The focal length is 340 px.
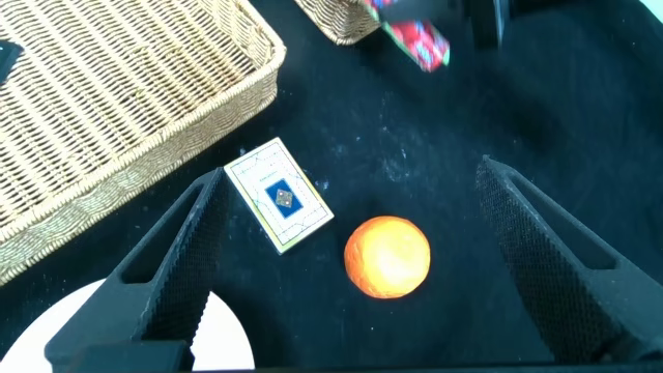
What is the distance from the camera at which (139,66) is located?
1.073 ft

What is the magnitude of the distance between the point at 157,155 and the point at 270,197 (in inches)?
3.91

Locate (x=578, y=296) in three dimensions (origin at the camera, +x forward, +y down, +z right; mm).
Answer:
(73, 25, 56)

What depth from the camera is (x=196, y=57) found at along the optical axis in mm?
342

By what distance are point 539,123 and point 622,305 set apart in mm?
439

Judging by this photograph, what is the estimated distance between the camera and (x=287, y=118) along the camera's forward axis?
1.153 ft

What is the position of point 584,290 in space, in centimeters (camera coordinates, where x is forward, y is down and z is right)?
(7.1, 2.3, 5.6)

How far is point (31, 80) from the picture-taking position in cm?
30.1

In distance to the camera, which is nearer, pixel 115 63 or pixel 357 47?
pixel 115 63

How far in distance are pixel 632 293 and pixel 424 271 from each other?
0.206 meters

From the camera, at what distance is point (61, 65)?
31.1cm

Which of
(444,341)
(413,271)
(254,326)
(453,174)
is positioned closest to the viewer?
(413,271)

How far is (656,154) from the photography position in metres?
0.465

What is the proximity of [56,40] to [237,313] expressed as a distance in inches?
12.18

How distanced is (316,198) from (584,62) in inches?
18.58

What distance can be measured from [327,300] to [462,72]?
33.0 centimetres

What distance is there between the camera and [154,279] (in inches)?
2.92

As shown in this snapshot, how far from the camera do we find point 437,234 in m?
0.348

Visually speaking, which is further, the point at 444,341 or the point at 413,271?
the point at 444,341

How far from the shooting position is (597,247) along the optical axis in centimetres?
8.0

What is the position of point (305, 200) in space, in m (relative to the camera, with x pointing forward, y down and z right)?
(0.311, 0.014, -0.018)

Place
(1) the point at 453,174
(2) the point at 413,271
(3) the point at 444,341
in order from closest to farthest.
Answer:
1. (2) the point at 413,271
2. (3) the point at 444,341
3. (1) the point at 453,174

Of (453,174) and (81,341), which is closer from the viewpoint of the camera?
(81,341)
